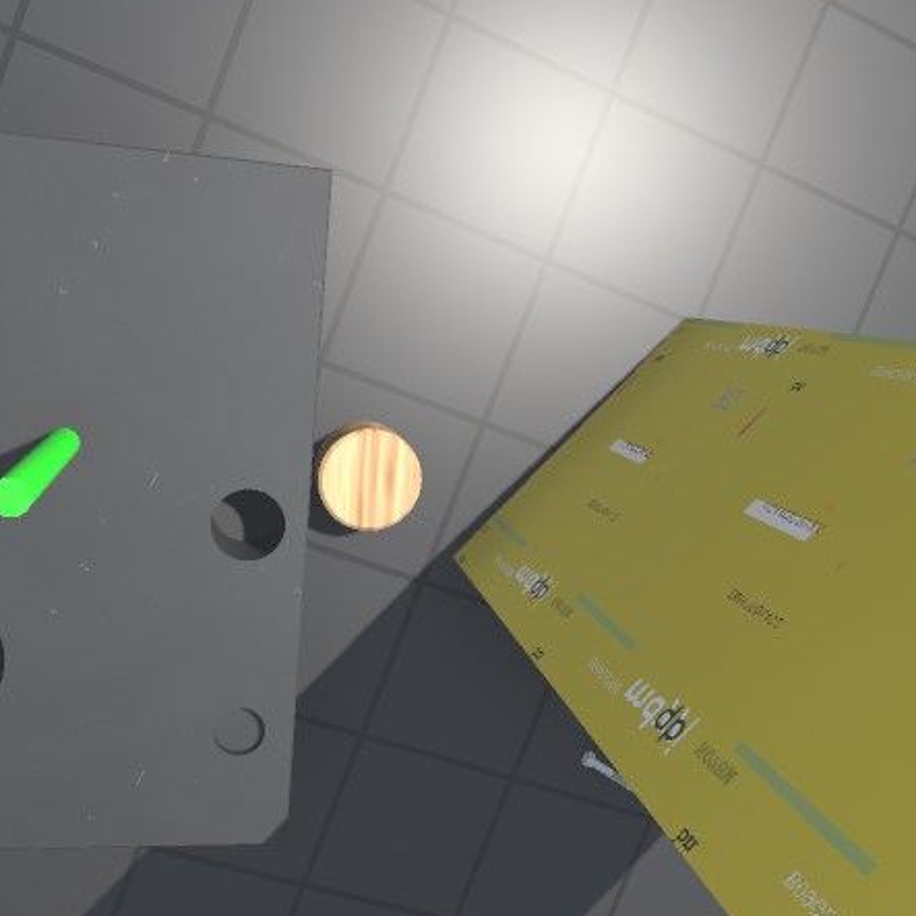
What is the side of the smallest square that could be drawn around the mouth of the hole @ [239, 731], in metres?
0.014
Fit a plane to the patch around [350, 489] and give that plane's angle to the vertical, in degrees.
90
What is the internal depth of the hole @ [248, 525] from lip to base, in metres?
0.021
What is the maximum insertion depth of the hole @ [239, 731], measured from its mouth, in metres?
0.003
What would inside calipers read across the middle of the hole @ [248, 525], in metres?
0.019
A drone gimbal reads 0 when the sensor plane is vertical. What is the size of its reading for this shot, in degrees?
75
